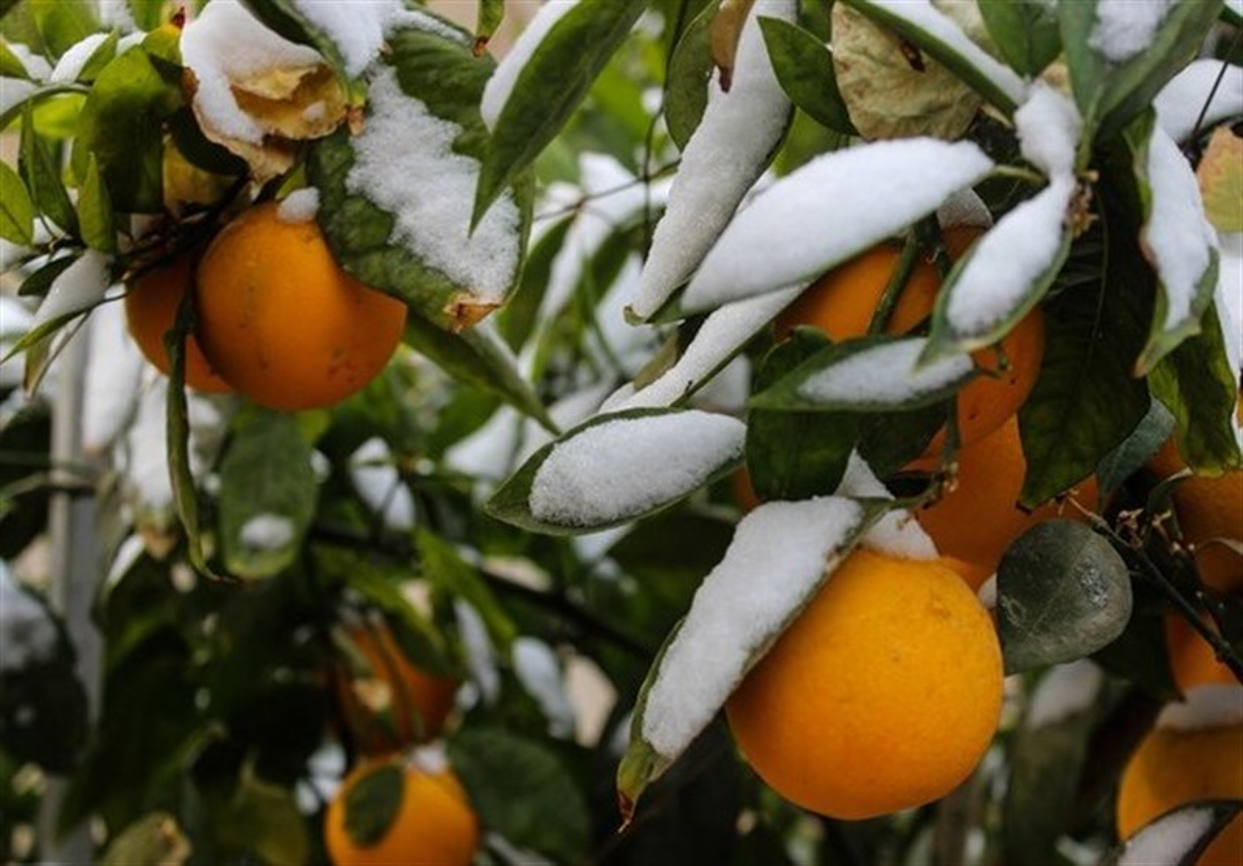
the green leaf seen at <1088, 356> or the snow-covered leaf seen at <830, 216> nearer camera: snow-covered leaf
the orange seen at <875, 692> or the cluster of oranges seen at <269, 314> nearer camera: orange
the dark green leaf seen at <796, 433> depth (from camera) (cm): 78.0
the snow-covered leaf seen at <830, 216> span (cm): 8.3
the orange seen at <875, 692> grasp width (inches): 3.0
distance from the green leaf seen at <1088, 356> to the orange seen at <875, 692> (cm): 13.4
